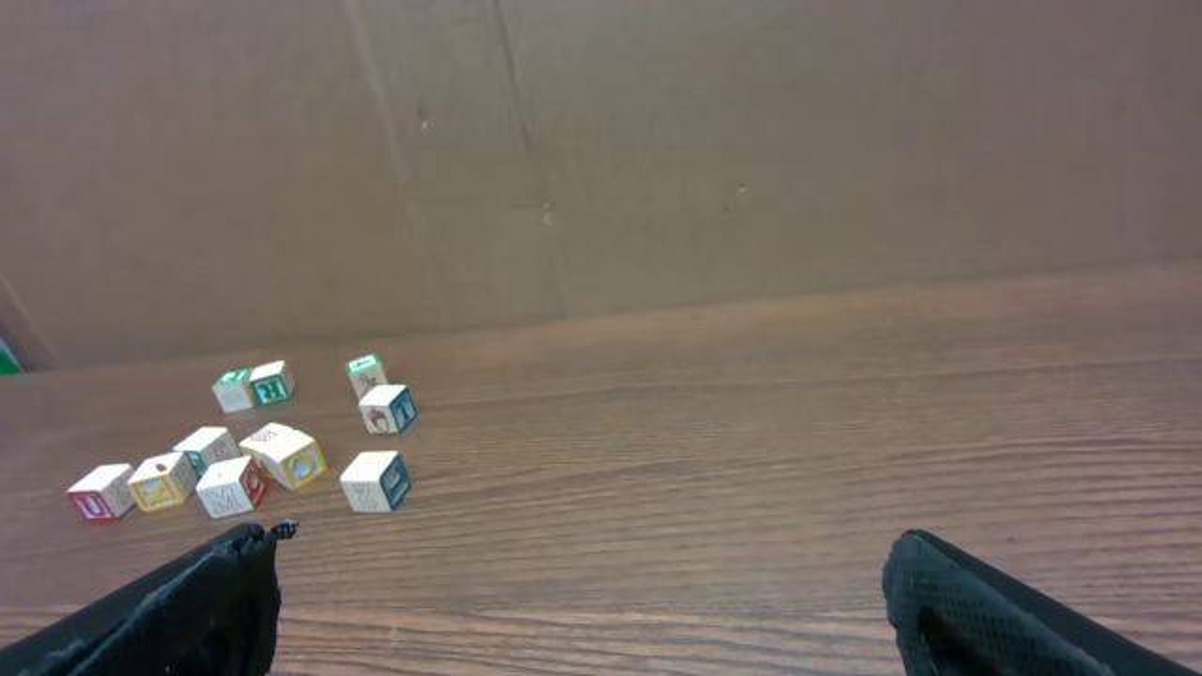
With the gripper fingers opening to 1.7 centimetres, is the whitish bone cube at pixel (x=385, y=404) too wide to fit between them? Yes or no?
Yes.

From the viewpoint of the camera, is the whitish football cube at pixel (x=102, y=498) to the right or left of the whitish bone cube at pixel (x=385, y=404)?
Left.

